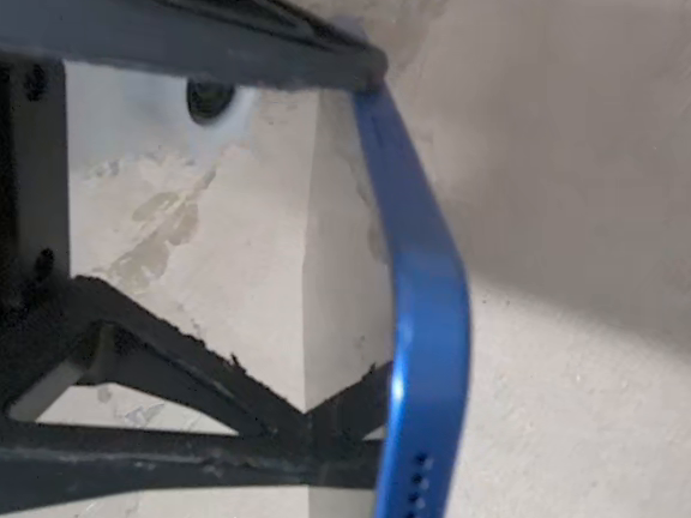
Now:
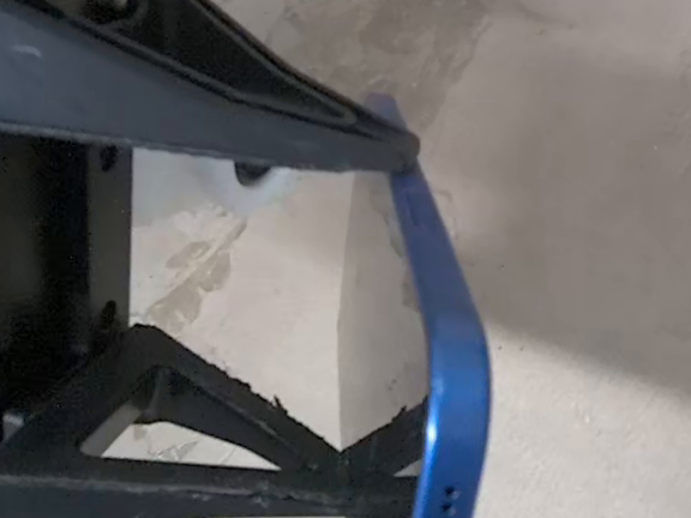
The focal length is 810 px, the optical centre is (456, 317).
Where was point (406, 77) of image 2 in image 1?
[384, 13]
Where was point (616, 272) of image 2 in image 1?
[609, 220]
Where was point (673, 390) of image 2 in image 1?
[671, 345]
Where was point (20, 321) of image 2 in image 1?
out of view
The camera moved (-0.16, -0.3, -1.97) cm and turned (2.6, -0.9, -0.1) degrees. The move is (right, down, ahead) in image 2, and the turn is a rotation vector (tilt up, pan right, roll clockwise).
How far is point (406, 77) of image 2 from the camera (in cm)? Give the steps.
Match in image 1: (384, 13)
Lens distortion: small, but non-square pixels can throw off triangulation
Depth by eye ≈ 36.8 cm
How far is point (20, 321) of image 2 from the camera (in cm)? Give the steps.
Match in image 1: out of view, so can't triangulate
Depth by eye ≈ 18.2 cm
